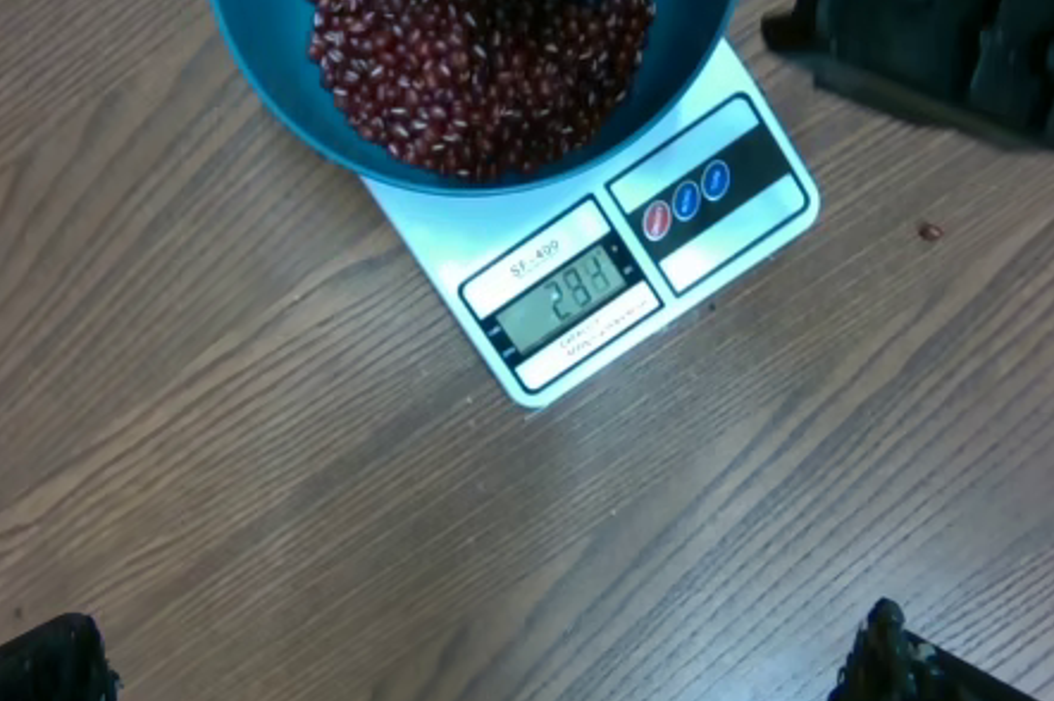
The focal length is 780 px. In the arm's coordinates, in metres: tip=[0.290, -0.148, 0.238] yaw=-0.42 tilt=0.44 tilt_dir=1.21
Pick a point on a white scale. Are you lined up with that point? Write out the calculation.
White scale: at (568, 263)
Spot straight below the gripper: (503, 455)
Gap right in the picture ≈ 0.027 m
Gap up in the picture ≈ 0.082 m
Picture right, in the arm's axes = (cos(yaw), sin(yaw)) = (cos(-0.42), sin(-0.42)) = (0.913, -0.408)
Picture up, in the arm's axes = (-sin(yaw), cos(yaw)) = (0.408, 0.913)
Move = gap right × picture right + gap up × picture up = 0.027 × (0.913, -0.408) + 0.082 × (0.408, 0.913) = (0.058, 0.064) m
Goal = tip + move = (0.290, -0.148) + (0.058, 0.064) = (0.348, -0.084) m
Length of the move = √(0.058² + 0.064²) = 0.086 m
Lined up (within 0.02 m)? 0.086 ≥ 0.02, so no
